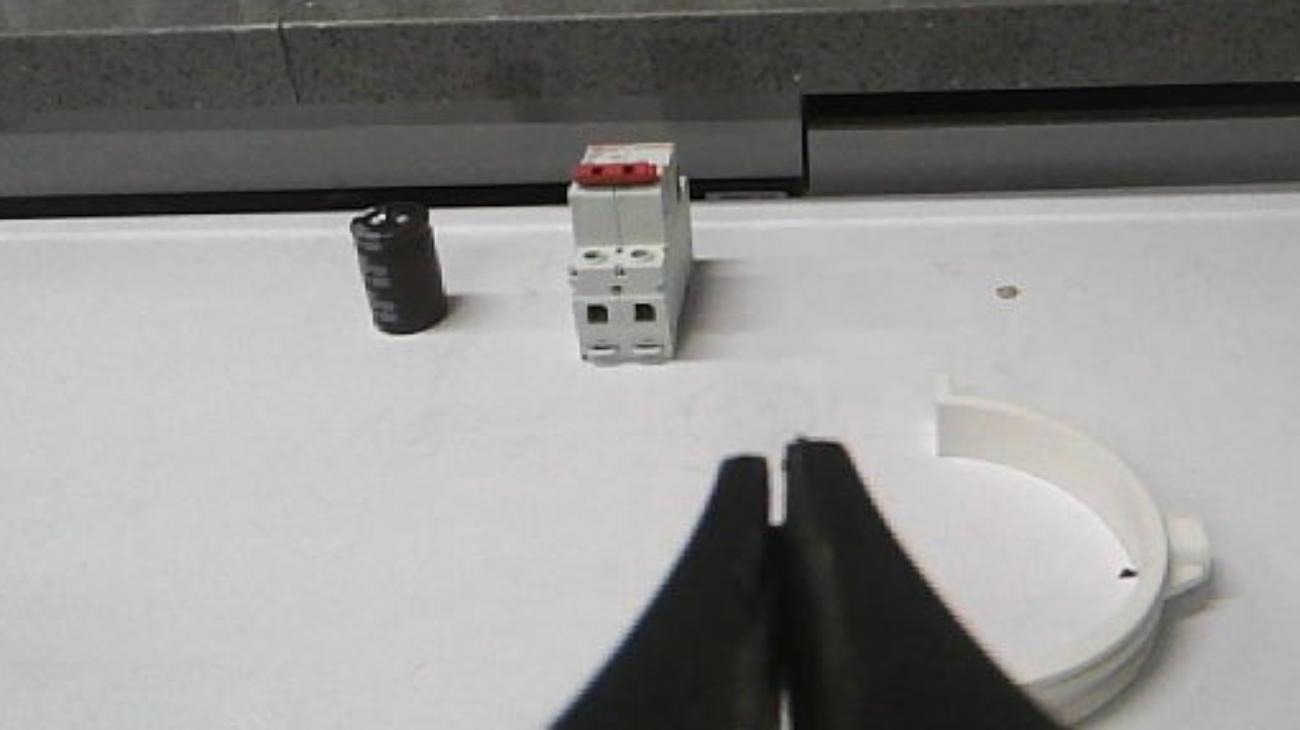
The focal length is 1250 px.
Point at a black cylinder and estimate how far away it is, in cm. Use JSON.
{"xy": [392, 233], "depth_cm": 48.7}
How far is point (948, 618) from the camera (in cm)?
8.4
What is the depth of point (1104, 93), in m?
0.581
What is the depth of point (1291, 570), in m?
0.364
